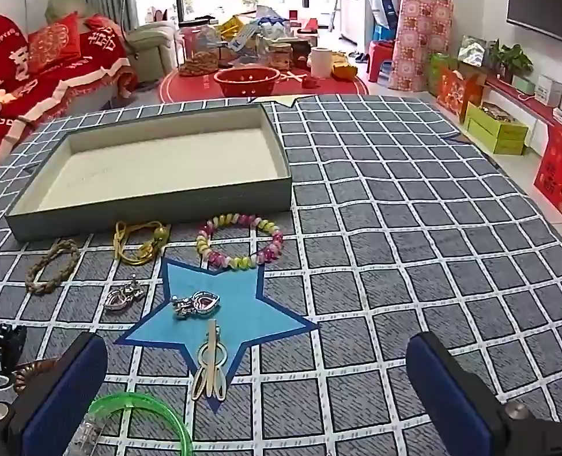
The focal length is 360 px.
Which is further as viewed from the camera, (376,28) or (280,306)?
(376,28)

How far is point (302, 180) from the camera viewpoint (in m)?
0.375

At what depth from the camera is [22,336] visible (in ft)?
0.679

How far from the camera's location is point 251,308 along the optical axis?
0.243 metres

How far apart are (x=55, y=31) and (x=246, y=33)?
1399 millimetres

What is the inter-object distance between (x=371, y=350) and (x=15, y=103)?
159.3 cm

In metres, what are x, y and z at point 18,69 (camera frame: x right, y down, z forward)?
(-1.590, -1.001, 1.579)

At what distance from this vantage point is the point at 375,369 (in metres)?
0.204

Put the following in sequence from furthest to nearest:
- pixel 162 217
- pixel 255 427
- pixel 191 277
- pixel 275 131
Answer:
pixel 275 131 > pixel 162 217 > pixel 191 277 > pixel 255 427

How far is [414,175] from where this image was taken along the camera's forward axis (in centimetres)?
38.5

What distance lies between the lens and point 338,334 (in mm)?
225

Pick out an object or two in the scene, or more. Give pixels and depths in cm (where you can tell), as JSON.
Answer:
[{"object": "braided bracelet", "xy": [52, 274]}, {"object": "gold clip", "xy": [209, 360], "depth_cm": 20.6}, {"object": "bead bracelet", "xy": [240, 240]}, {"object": "green bangle", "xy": [128, 452]}, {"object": "empty grey-green tray", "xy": [155, 212], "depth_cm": 30.6}]

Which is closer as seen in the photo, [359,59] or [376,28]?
[376,28]

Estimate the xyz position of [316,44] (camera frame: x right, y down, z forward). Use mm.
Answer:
(169, -824, 1441)

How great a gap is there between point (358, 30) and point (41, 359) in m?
4.149

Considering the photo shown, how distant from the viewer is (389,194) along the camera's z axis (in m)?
0.354

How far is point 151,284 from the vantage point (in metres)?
0.260

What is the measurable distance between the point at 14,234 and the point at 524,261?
1.646 ft
